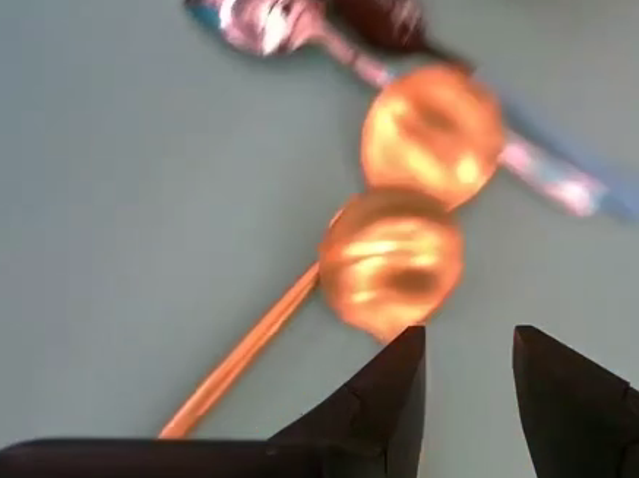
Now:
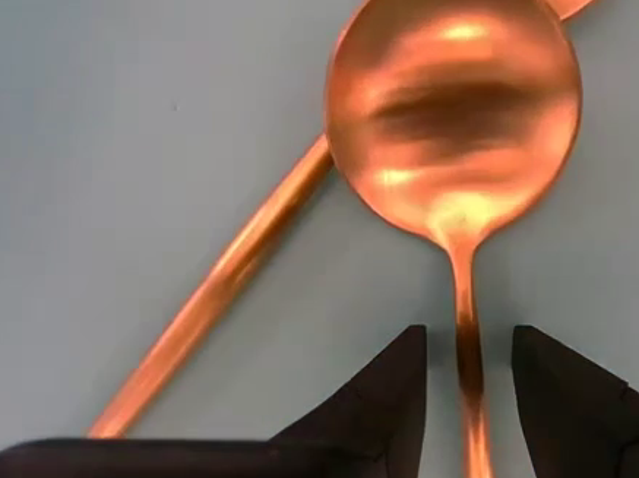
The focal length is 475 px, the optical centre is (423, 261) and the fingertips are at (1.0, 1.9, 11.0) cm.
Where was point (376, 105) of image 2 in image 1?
[353, 256]
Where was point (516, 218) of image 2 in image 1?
[425, 320]
